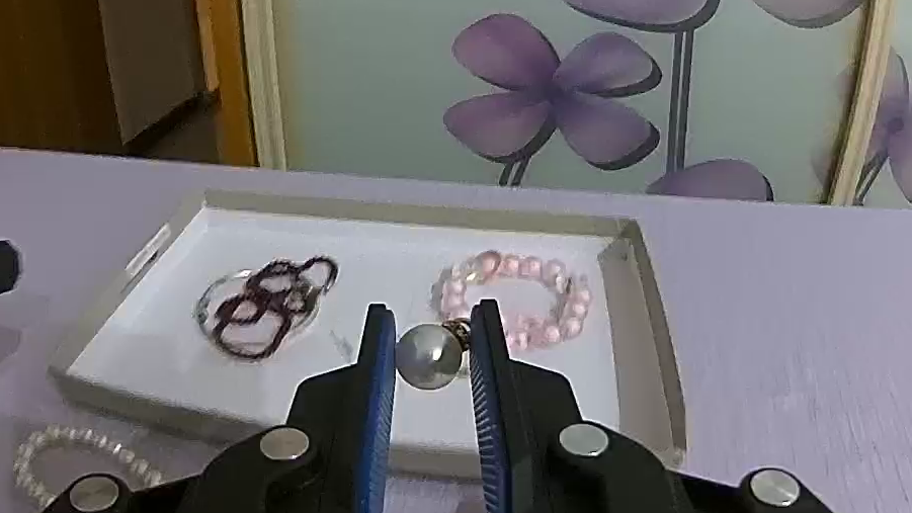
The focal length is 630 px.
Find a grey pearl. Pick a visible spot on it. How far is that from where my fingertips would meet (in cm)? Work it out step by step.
Where the fingertips would meet: pixel (438, 337), depth ≈ 12.9 cm
Grey pearl: pixel (425, 355), depth ≈ 11.4 cm
Forward = object depth - fingertip depth = 11.4 - 12.9 = -1.5 cm
Right of the fingertips ≈ -0.3 cm
Down from the fingertips ≈ -0.1 cm
Distance = √(forward² + right² + down²) = √((-1.5)² + (-0.3)² + (-0.1)²) = 1.5 cm
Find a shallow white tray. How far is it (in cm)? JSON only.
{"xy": [139, 355], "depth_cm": 30.0}
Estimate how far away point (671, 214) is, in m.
0.437
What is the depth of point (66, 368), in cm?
26.1
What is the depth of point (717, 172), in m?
0.790
